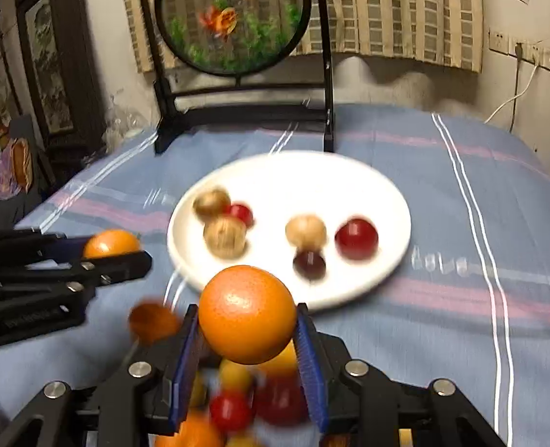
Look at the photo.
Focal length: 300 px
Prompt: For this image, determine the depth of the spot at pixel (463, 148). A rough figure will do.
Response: about 438 mm

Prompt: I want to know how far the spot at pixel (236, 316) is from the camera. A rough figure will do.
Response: about 95 mm

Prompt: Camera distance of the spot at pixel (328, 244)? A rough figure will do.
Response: about 302 mm

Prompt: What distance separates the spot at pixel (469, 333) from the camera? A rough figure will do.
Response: about 200 mm

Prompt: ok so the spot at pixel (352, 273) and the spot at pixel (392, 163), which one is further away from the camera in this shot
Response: the spot at pixel (392, 163)

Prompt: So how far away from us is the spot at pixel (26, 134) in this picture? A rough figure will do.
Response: about 1375 mm

